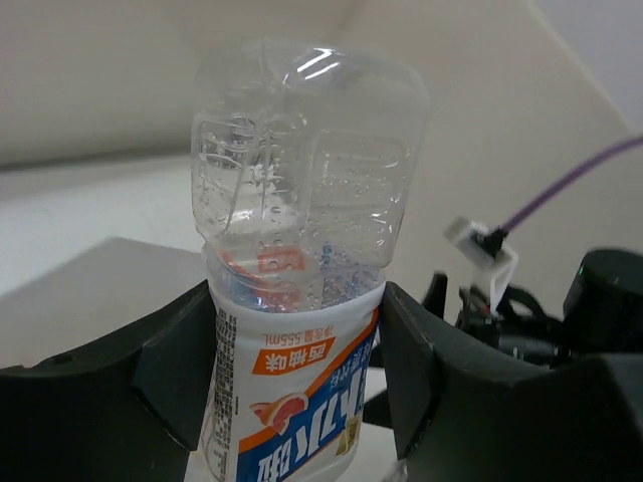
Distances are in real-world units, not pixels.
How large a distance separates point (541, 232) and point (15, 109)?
76.9 cm

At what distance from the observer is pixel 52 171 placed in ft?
1.932

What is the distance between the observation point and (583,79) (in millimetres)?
547

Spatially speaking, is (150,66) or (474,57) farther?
(474,57)

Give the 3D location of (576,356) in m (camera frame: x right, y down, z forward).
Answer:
(0.199, 0.085, 0.296)

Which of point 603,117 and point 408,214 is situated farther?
point 408,214

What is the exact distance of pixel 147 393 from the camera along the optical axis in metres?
0.082

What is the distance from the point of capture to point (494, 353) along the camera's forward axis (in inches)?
3.18

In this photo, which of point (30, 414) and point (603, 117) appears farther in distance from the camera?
point (603, 117)

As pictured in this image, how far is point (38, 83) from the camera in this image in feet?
1.530

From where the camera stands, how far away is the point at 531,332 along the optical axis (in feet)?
1.000

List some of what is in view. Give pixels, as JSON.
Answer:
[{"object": "blue-labelled bottle", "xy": [301, 192]}]

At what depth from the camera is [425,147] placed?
2.340ft

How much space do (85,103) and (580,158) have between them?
711mm

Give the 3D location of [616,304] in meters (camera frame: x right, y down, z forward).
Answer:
(0.203, 0.040, 0.261)

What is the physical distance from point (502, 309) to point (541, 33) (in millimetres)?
467

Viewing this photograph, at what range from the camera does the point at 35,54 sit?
1.422 ft

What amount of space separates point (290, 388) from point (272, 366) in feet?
0.035
